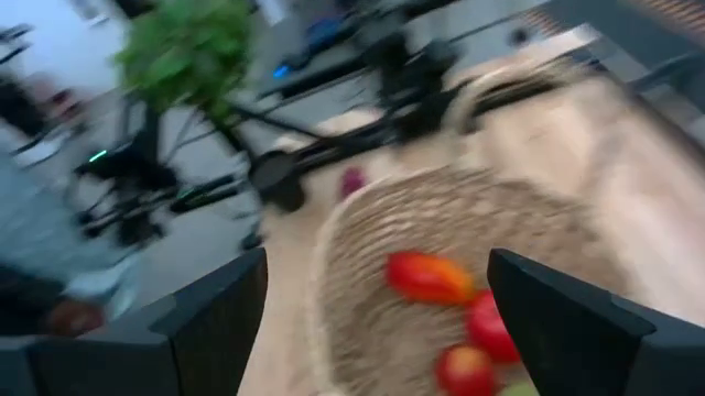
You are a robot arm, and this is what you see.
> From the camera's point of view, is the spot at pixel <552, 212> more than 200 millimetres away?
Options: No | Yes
Yes
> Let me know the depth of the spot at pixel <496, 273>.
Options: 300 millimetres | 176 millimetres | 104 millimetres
104 millimetres
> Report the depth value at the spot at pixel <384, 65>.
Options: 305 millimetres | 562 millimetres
562 millimetres
